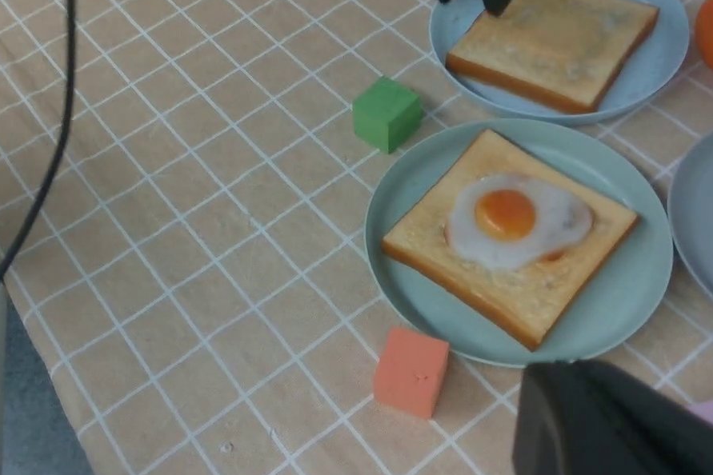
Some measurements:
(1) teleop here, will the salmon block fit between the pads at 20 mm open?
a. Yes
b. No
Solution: b.
